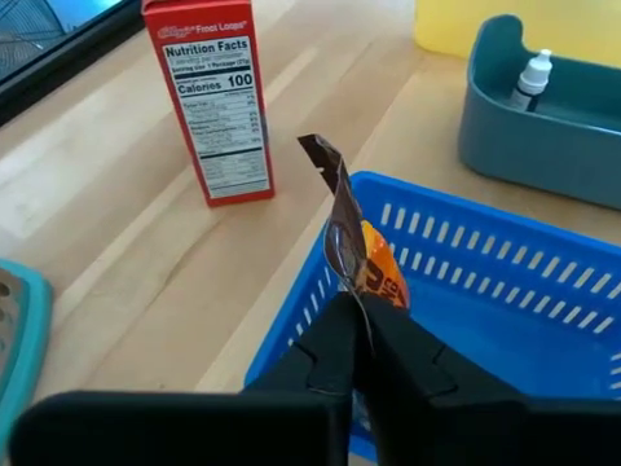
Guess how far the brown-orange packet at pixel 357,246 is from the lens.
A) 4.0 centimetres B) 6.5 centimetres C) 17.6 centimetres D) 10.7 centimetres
D
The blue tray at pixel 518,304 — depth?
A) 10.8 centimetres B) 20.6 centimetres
B
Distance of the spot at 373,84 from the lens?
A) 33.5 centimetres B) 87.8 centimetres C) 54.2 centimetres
A
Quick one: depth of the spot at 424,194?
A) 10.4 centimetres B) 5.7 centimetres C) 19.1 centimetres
C
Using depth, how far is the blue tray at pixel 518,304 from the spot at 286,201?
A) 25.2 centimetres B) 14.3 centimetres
B
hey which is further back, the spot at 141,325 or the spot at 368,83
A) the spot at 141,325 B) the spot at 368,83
B
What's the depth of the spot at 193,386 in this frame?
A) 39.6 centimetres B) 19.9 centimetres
B
